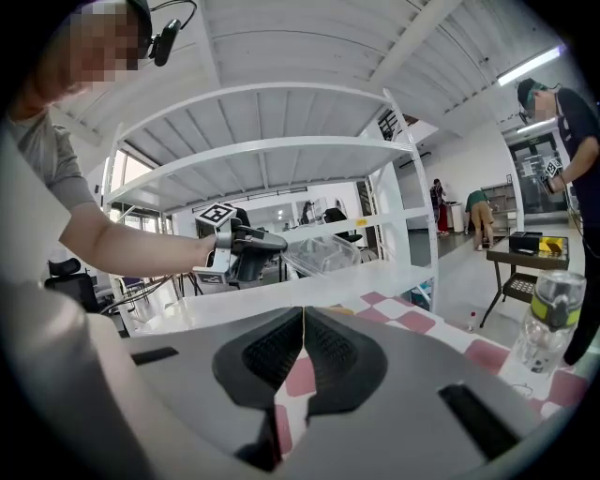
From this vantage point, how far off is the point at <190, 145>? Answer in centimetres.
~82.2 cm

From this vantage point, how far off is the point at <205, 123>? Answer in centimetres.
~67.3 cm

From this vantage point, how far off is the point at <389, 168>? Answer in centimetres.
~117.5 cm

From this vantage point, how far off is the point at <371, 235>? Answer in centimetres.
~337.8 cm

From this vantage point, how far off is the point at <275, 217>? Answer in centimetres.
~611.2 cm

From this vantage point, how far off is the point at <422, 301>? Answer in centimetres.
~103.6 cm

